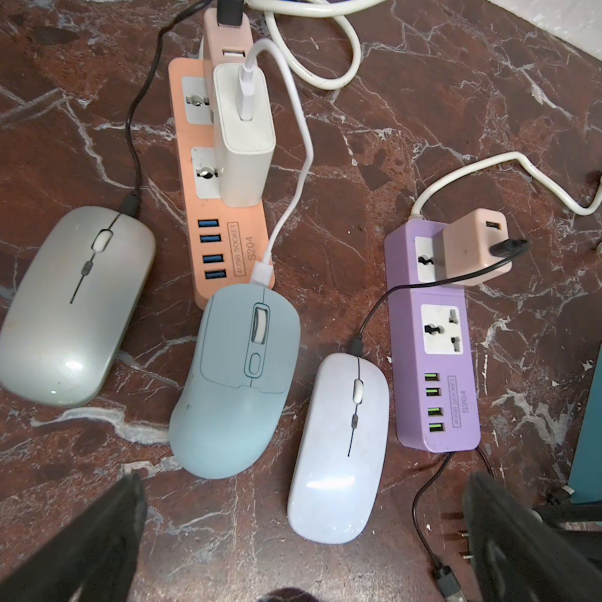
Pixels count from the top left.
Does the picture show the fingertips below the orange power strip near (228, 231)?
Yes.

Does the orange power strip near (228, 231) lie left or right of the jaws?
For the orange power strip near (228, 231), it's left.

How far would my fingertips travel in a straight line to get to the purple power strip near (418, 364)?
The gap is 0.163 meters.

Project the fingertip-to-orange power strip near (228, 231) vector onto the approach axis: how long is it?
Estimated 0.147 meters.

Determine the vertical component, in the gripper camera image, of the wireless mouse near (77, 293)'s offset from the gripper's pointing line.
0.007 meters up in the tool frame.

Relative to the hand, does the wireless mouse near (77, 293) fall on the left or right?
From what I can see, left.

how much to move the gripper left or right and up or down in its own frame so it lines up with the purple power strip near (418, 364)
Move the gripper 0.080 meters right and 0.057 meters down.

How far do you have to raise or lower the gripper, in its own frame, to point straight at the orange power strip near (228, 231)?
That's 0.027 meters up, gripper frame.

